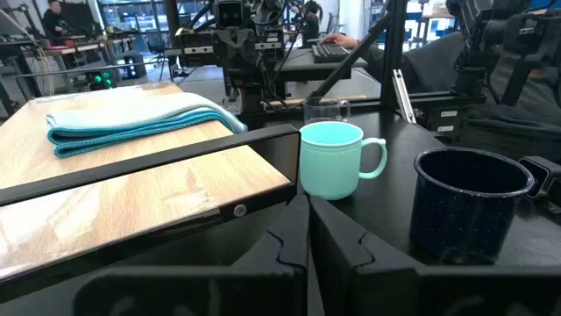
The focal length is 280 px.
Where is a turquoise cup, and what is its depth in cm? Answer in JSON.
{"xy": [331, 146], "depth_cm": 34.3}
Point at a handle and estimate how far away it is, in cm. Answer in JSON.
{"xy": [371, 140], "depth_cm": 37.2}
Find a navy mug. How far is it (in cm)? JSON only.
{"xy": [474, 183], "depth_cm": 30.7}
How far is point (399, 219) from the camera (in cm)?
35.1
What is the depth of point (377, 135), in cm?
59.0
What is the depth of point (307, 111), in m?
0.569
